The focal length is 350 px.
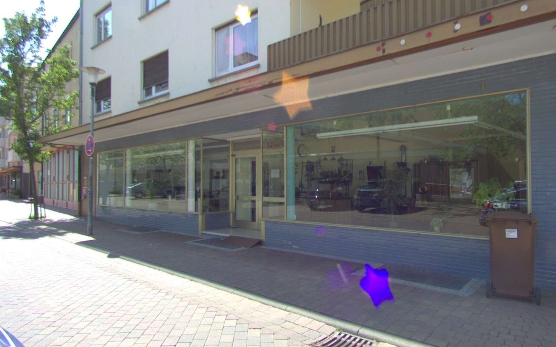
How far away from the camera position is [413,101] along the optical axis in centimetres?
575

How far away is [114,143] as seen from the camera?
1342 cm

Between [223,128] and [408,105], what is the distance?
4.89 metres

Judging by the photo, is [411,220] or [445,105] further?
[411,220]

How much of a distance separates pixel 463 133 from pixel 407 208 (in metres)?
4.02

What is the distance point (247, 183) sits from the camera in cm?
1079

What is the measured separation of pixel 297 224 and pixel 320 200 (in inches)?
118

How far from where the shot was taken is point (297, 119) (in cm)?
742

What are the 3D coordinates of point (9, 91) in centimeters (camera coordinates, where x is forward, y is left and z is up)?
(1459, 1081, 320)

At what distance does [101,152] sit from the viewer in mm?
14164

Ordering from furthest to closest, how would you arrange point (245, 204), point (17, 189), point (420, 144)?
point (17, 189), point (420, 144), point (245, 204)

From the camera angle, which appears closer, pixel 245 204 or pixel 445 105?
pixel 445 105

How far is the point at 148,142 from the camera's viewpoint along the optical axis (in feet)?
38.3

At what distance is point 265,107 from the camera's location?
808 cm

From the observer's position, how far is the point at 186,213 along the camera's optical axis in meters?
11.7

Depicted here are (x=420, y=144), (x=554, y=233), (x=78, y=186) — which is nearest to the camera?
(x=554, y=233)

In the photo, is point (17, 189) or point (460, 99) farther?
point (17, 189)

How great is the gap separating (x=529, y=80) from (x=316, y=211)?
6.54 meters

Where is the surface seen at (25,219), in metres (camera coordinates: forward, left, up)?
(15.14, 10.56, -1.88)

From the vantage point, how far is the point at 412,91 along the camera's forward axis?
19.2ft

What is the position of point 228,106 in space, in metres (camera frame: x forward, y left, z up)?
(8.02, 1.10, 1.49)

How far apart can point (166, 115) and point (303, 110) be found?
3.64 meters

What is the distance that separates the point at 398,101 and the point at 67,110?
16556 mm
